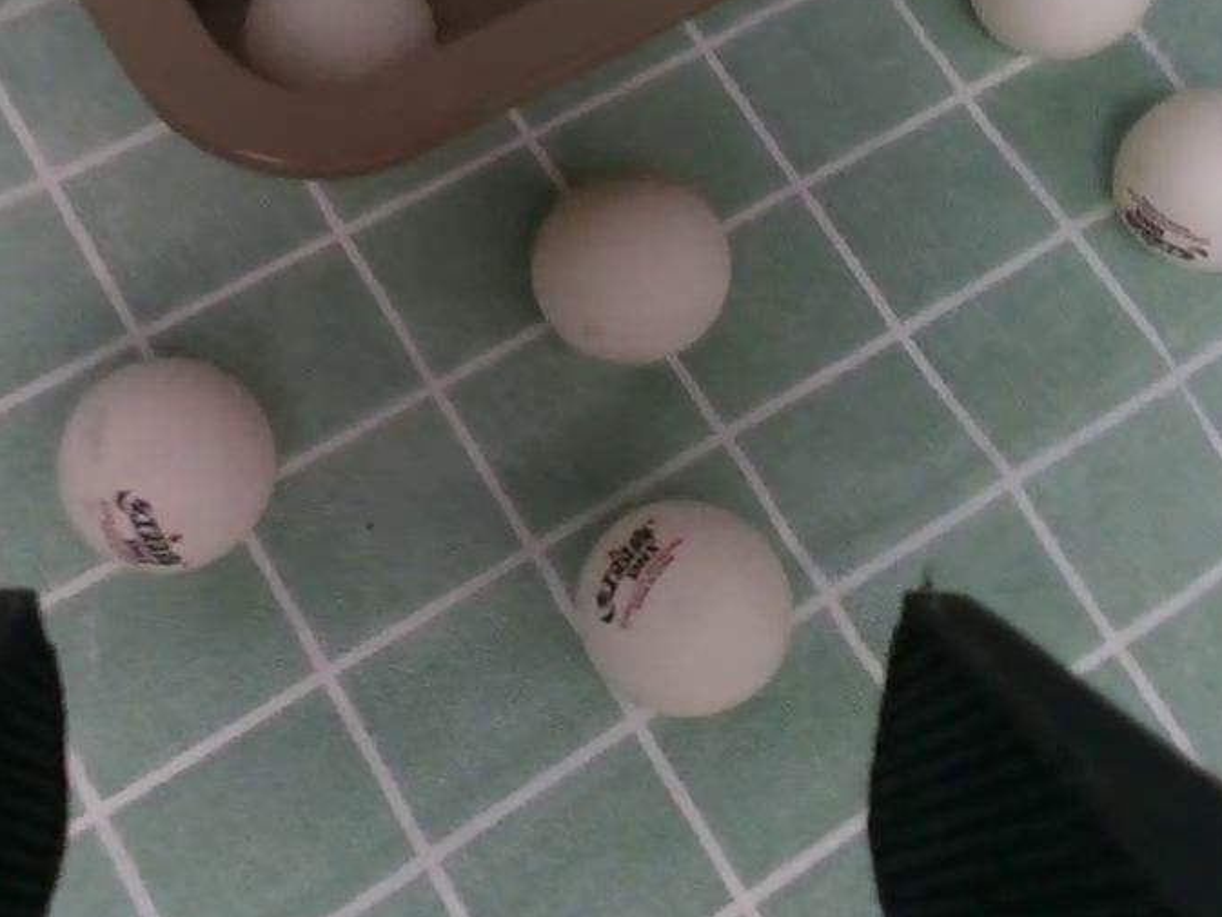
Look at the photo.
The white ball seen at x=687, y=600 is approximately 4 cm in width.
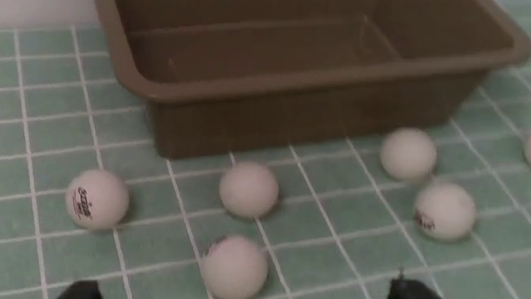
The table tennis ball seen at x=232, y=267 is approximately 4 cm in width.
